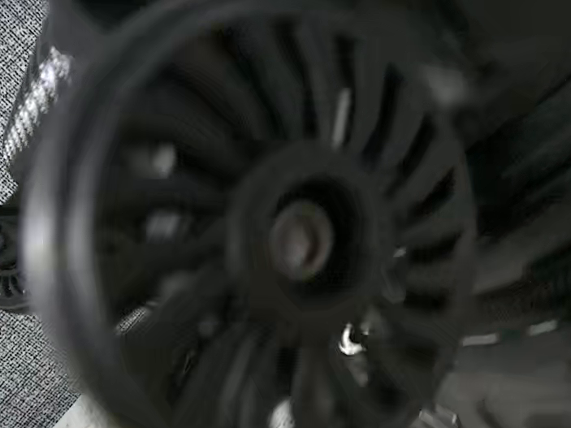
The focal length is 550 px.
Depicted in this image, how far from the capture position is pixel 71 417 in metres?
0.722

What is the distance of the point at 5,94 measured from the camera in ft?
2.385

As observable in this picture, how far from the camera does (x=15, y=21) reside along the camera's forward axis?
28.61 inches

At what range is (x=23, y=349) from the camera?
0.733 metres

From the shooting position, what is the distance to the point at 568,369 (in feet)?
0.370
